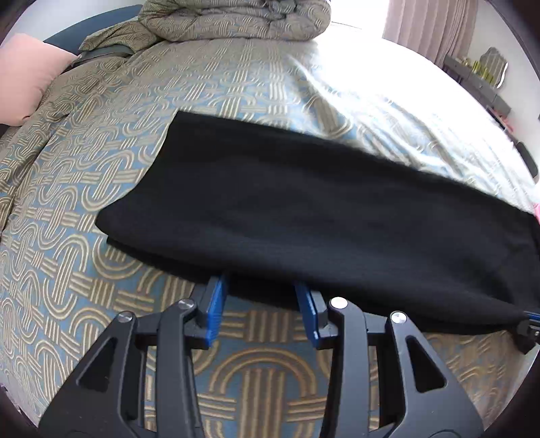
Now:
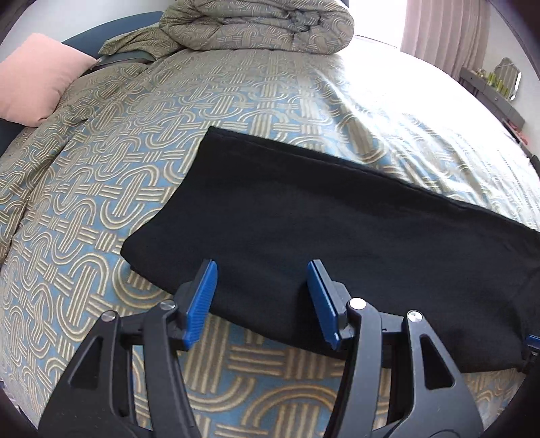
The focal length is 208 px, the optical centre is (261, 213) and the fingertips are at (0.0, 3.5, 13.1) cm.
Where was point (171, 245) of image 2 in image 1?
[141, 217]
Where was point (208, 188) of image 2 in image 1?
[179, 166]
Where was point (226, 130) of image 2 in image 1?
[195, 114]
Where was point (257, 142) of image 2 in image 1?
[223, 123]
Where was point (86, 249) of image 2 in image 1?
[69, 232]
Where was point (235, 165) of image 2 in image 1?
[200, 143]
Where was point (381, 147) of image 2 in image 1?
[346, 123]
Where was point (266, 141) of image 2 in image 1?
[233, 121]
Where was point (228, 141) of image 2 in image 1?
[195, 122]
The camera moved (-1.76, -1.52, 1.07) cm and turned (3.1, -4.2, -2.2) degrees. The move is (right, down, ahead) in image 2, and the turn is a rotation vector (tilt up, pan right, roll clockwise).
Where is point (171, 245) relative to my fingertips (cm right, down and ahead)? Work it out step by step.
Same point in image 1: (141, 217)
Lens distortion: too large to triangulate
Depth ≈ 13.5 cm
Right of the camera ≈ -6.3 cm
Down from the camera ≈ 2.2 cm
Offset = (right, down, depth) − fingertips = (-6.3, 2.2, 13.5) − (0.0, 3.5, 13.1) = (-6.3, -1.3, 0.4) cm
Would closing now pinch that exact spot? no
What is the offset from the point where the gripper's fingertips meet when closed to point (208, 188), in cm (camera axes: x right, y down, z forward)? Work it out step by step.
Same point in image 1: (179, 166)
Lens distortion: too large to triangulate
Depth ≈ 16.9 cm
Right of the camera = (x − centre x) × depth ÷ focal length = (208 − 261) × 16.9 ÷ 208 = -4.3 cm
Down from the camera = (y − centre y) × depth ÷ focal length = (188 − 213) × 16.9 ÷ 208 = -2.0 cm
Offset = (right, down, depth) − fingertips = (-4.3, -2.0, 16.9) − (0.0, 3.5, 13.1) = (-4.3, -5.5, 3.8) cm
Would closing now pinch that exact spot? no
